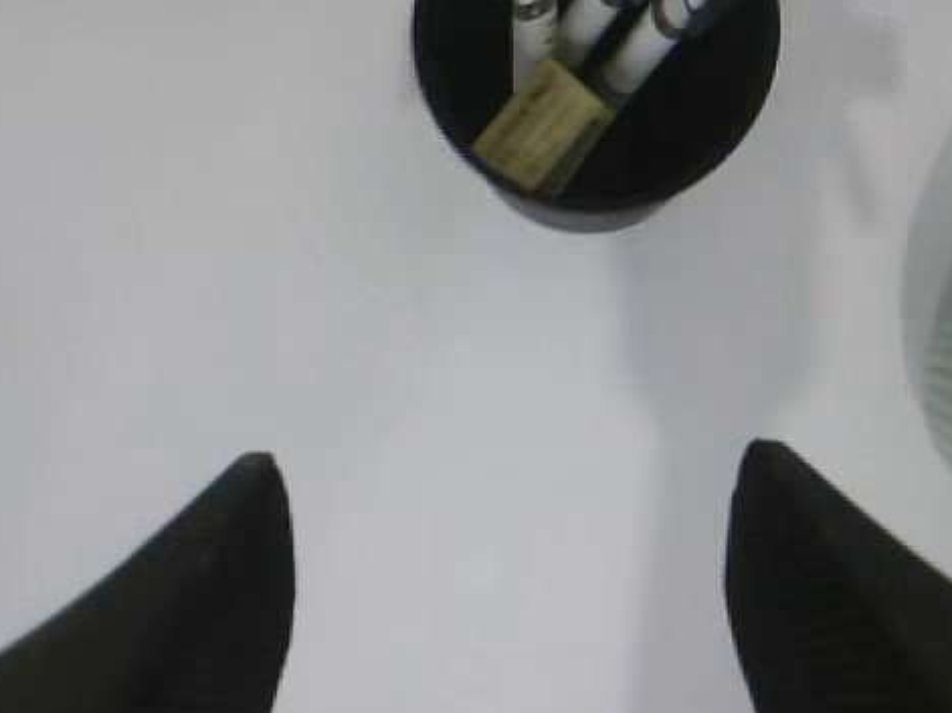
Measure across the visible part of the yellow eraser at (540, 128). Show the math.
True size ≈ 2.5 cm
Edge pixels: (508, 102), (581, 162)
Size in pixels = sqrt((581 - 508)^2 + (162 - 102)^2) = 94 px
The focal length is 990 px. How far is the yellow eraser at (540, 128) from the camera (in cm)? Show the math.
Distance = focal length * true size / size in pixels = 990 * 2.5 / 94 = 26.3 cm
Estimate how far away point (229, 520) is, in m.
0.099
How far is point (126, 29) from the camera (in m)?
0.321
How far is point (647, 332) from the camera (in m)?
0.317
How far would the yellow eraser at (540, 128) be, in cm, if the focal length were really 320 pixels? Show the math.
Distance = focal length * true size / size in pixels = 320 * 2.5 / 94 = 8.5 cm
